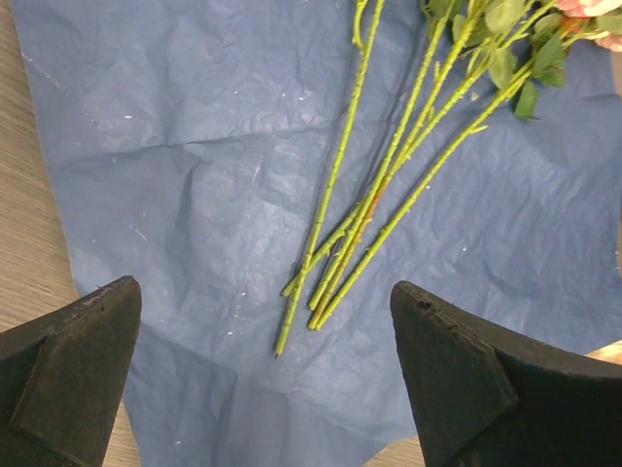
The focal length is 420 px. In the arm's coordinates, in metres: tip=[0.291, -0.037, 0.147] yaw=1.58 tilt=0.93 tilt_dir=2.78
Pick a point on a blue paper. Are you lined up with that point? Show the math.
Blue paper: at (190, 89)
Where the gripper would land if it went straight down: (177, 258)
Gap right in the image ≈ 0.007 m
Gap up in the image ≈ 0.105 m
Image right, in the arm's axes = (cos(yaw), sin(yaw)) = (cos(1.58), sin(1.58)) = (-0.009, 1.000)
Image up, in the arm's axes = (-sin(yaw), cos(yaw)) = (-1.000, -0.009)
Move = gap right × image right + gap up × image up = 0.007 × (-0.009, 1.000) + 0.105 × (-1.000, -0.009) = (-0.105, 0.006) m
Target = tip + move = (0.291, -0.037) + (-0.105, 0.006) = (0.186, -0.031) m
Distance to move = √((-0.105)² + 0.006²) = 0.105 m
Lined up (within 0.02 m)? 0.105 ≥ 0.02, so no
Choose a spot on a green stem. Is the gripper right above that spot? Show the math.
Green stem: at (306, 267)
Where the gripper would land if it went straight down: (177, 258)
Gap right in the image ≈ 0.089 m
Gap up in the image ≈ -0.009 m
Image right, in the arm's axes = (cos(yaw), sin(yaw)) = (cos(1.58), sin(1.58)) = (-0.009, 1.000)
Image up, in the arm's axes = (-sin(yaw), cos(yaw)) = (-1.000, -0.009)
Move = gap right × image right + gap up × image up = 0.089 × (-0.009, 1.000) + (-0.009) × (-1.000, -0.009) = (0.008, 0.089) m
Target = tip + move = (0.291, -0.037) + (0.008, 0.089) = (0.299, 0.052) m
Distance to move = √(0.008² + 0.089²) = 0.089 m
Lined up (within 0.02 m)? 0.089 ≥ 0.02, so no
